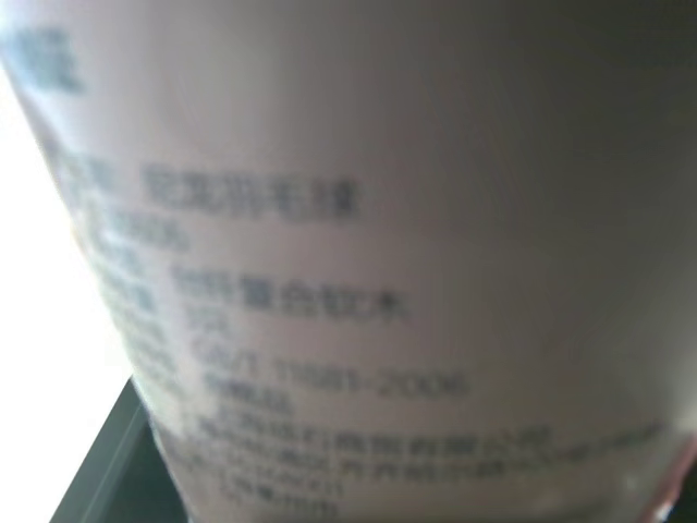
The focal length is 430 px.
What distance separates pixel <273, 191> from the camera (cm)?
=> 3.9
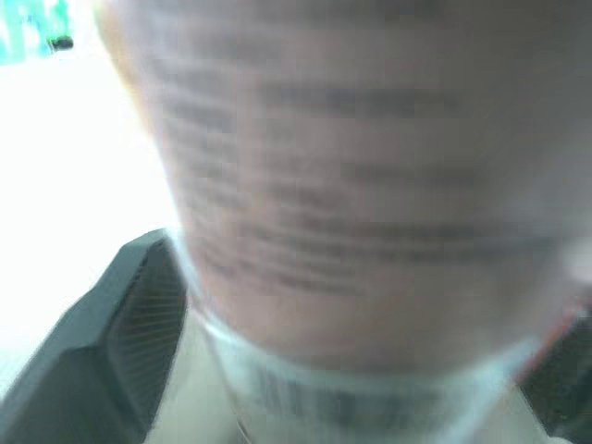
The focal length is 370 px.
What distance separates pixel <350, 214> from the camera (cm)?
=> 6.9
